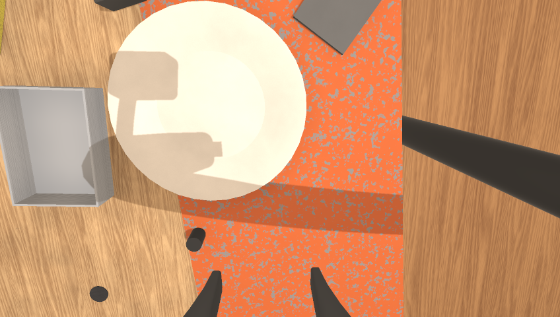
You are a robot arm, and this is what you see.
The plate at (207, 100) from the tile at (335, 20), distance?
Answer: 16.6 cm
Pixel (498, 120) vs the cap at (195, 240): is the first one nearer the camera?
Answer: no
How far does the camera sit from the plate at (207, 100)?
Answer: 34.6 cm
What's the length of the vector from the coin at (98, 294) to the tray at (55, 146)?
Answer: 20.2 cm
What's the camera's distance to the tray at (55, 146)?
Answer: 35.5 cm
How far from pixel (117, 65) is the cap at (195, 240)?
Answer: 21.0 cm
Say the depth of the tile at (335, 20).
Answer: 32.7 cm
